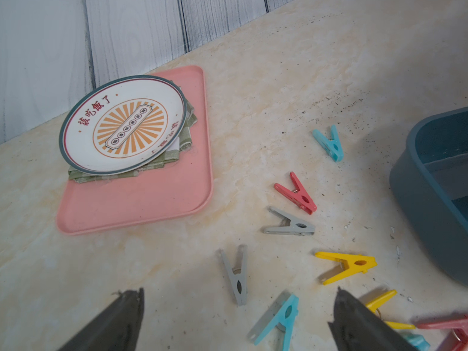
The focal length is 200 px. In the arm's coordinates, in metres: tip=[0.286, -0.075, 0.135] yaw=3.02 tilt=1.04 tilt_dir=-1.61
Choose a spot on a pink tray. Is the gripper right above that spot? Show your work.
Pink tray: pixel (169, 192)
Where the gripper would land: (245, 306)
Gap right in the picture: about -0.098 m
Gap up in the picture: about 0.127 m
Picture right, in the arm's axes = (cos(yaw), sin(yaw)) = (cos(3.02), sin(3.02)) = (-0.993, 0.121)
Picture up, in the arm's axes = (-sin(yaw), cos(yaw)) = (-0.121, -0.993)
Move = gap right * picture right + gap up * picture up = -0.098 * (-0.993, 0.121) + 0.127 * (-0.121, -0.993) = (0.082, -0.138) m
Target = tip + move = (0.286, -0.075) + (0.082, -0.138) = (0.368, -0.213) m
Length of the move = sqrt(0.082^2 + (-0.138)^2) = 0.161 m
Lined up (within 0.02 m)? 0.161 >= 0.02, so no
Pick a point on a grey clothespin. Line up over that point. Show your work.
Grey clothespin: pixel (300, 227)
Where the gripper would land: (245, 306)
Gap right in the picture: about 0.065 m
Gap up in the picture: about 0.069 m
Picture right, in the arm's axes = (cos(yaw), sin(yaw)) = (cos(3.02), sin(3.02)) = (-0.993, 0.121)
Picture up, in the arm's axes = (-sin(yaw), cos(yaw)) = (-0.121, -0.993)
Move = gap right * picture right + gap up * picture up = 0.065 * (-0.993, 0.121) + 0.069 * (-0.121, -0.993) = (-0.073, -0.061) m
Target = tip + move = (0.286, -0.075) + (-0.073, -0.061) = (0.213, -0.136) m
Length of the move = sqrt((-0.073)^2 + (-0.061)^2) = 0.095 m
Already lined up (within 0.02 m)? 0.095 >= 0.02, so no
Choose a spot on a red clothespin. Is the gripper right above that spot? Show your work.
Red clothespin: pixel (298, 196)
Where the gripper would land: (245, 306)
Gap right in the picture: about 0.069 m
Gap up in the picture: about 0.104 m
Picture right, in the arm's axes = (cos(yaw), sin(yaw)) = (cos(3.02), sin(3.02)) = (-0.993, 0.121)
Picture up, in the arm's axes = (-sin(yaw), cos(yaw)) = (-0.121, -0.993)
Move = gap right * picture right + gap up * picture up = 0.069 * (-0.993, 0.121) + 0.104 * (-0.121, -0.993) = (-0.081, -0.095) m
Target = tip + move = (0.286, -0.075) + (-0.081, -0.095) = (0.205, -0.170) m
Length of the move = sqrt((-0.081)^2 + (-0.095)^2) = 0.125 m
Lined up (within 0.02 m)? 0.125 >= 0.02, so no
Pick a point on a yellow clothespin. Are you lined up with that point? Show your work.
Yellow clothespin: pixel (356, 264)
Where the gripper would land: (245, 306)
Gap right in the picture: about 0.116 m
Gap up in the picture: about 0.034 m
Picture right, in the arm's axes = (cos(yaw), sin(yaw)) = (cos(3.02), sin(3.02)) = (-0.993, 0.121)
Picture up, in the arm's axes = (-sin(yaw), cos(yaw)) = (-0.121, -0.993)
Move = gap right * picture right + gap up * picture up = 0.116 * (-0.993, 0.121) + 0.034 * (-0.121, -0.993) = (-0.119, -0.020) m
Target = tip + move = (0.286, -0.075) + (-0.119, -0.020) = (0.167, -0.095) m
Length of the move = sqrt((-0.119)^2 + (-0.020)^2) = 0.121 m
Lined up (within 0.02 m)? 0.121 >= 0.02, so no
